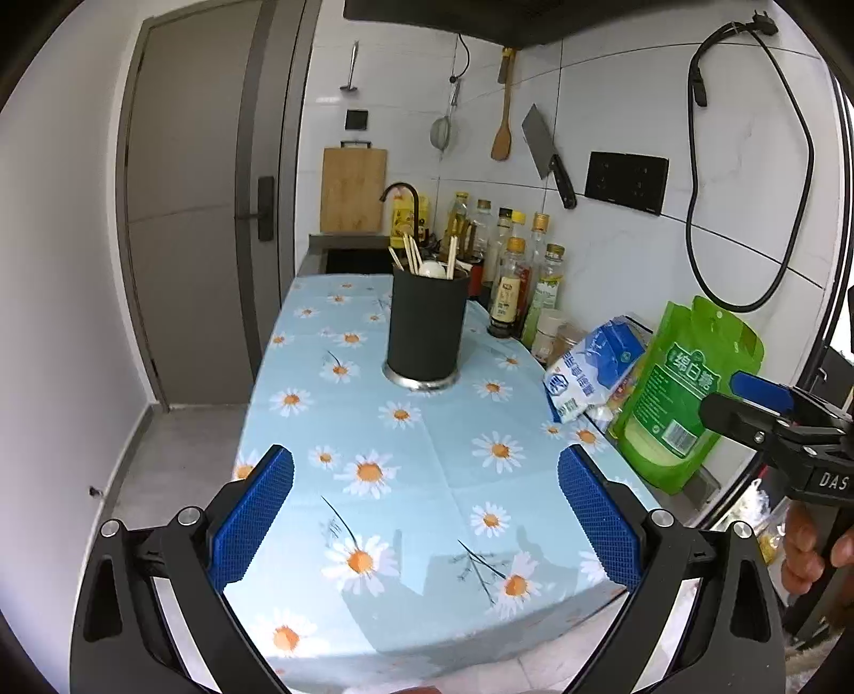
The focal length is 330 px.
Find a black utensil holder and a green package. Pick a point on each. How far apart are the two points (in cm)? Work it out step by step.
Black utensil holder: pixel (428, 307), depth ~ 41.6 cm
Green package: pixel (701, 345), depth ~ 28.5 cm
Offset across the image ~ 31.9 cm
Depth offset = 41.6 - 28.5 = 13.1 cm
Distance = sqrt(offset across the image**2 + depth offset**2) = sqrt(31.9**2 + 13.1**2) = 34.5 cm
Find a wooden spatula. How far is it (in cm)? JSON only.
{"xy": [502, 141], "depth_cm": 72.0}
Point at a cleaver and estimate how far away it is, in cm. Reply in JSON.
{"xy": [547, 160], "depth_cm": 56.0}
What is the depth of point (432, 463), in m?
0.350
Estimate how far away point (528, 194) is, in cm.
66.6
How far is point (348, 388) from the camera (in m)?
0.453
